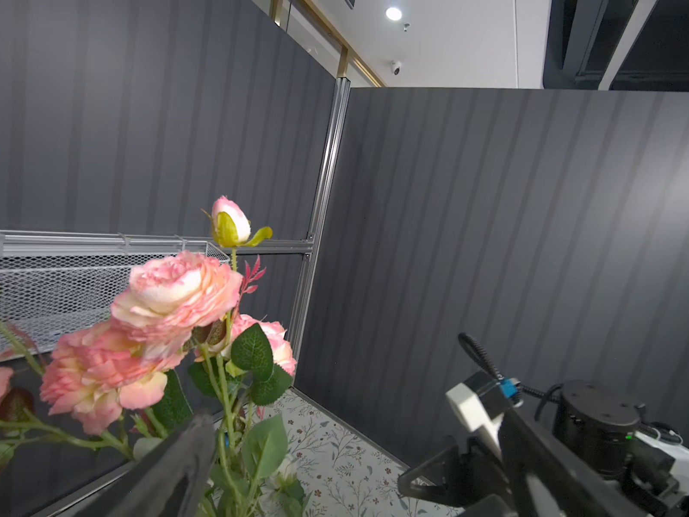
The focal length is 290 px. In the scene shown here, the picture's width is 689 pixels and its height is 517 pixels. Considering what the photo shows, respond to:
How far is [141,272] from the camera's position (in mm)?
188

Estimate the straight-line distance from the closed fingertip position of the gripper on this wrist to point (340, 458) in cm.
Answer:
79.6

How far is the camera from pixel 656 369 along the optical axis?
548 mm

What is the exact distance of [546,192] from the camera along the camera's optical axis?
63.0 centimetres

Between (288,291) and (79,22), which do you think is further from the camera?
(288,291)

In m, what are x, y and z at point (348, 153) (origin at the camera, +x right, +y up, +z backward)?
(0.016, 0.303, -0.900)

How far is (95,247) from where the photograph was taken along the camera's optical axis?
488 mm

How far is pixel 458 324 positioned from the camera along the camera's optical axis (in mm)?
739

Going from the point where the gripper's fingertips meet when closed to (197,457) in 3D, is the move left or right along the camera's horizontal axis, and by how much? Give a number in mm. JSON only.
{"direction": "left", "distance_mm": 46}

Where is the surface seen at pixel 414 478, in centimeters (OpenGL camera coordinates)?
(7.7, -22.3, -31.0)

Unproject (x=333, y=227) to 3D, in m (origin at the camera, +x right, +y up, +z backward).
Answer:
(-0.032, 0.094, -0.939)

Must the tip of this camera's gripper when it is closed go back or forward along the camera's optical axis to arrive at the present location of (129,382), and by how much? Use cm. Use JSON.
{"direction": "forward", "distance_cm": 9.8}

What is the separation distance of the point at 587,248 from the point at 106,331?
78.6 cm

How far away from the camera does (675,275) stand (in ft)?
1.740

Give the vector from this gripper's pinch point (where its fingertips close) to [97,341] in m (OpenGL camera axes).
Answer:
(-0.157, 0.003, -0.094)

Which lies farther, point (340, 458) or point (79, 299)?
point (340, 458)

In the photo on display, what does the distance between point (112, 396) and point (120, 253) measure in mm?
410

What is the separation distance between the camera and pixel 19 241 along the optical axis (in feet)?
1.365

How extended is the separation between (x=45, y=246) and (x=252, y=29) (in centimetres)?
53.8

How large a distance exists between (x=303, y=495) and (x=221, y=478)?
53.5 centimetres

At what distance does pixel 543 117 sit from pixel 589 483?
30.27 inches

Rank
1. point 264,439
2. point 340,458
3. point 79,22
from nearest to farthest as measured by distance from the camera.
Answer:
point 264,439 < point 79,22 < point 340,458

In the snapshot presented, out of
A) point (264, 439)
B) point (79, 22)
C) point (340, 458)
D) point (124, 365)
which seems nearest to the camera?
point (124, 365)

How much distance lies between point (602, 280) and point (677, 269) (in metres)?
0.117

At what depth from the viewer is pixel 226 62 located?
0.605 metres

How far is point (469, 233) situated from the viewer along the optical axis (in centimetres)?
71.7

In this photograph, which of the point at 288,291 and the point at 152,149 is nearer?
the point at 152,149
